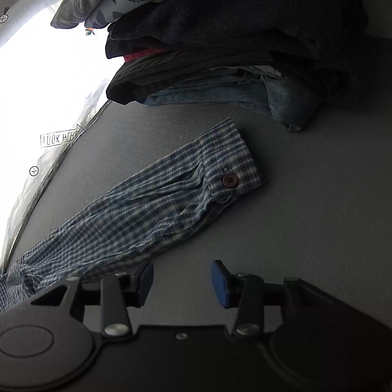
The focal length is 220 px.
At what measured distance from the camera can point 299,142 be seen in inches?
7.74

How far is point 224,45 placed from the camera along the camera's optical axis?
0.517 feet

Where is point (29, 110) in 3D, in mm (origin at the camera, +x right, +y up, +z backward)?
(-399, 216, -409)

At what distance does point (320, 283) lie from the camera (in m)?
0.134

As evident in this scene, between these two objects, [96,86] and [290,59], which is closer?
[290,59]

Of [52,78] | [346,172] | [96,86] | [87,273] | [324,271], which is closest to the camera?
[324,271]

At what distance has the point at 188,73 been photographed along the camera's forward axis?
22.4cm

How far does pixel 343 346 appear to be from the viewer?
0.039 meters

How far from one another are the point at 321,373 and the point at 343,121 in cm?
22.0

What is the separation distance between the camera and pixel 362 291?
0.114 m

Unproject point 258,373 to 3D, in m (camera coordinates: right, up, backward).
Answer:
(0.015, -0.039, -0.038)

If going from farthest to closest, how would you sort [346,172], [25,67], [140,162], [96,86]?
[96,86] → [25,67] → [140,162] → [346,172]

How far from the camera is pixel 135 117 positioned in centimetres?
38.9

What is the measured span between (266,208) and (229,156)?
0.069 m

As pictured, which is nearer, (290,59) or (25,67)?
(290,59)

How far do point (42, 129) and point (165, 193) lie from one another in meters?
0.441

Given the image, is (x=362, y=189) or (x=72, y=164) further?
(x=72, y=164)

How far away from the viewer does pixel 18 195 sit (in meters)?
0.466

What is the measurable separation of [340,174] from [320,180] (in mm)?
20

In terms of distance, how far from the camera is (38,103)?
41.7cm

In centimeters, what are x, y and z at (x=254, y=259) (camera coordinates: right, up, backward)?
(4.6, -5.0, -16.8)

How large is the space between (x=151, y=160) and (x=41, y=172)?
391 millimetres

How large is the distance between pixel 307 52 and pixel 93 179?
0.358m
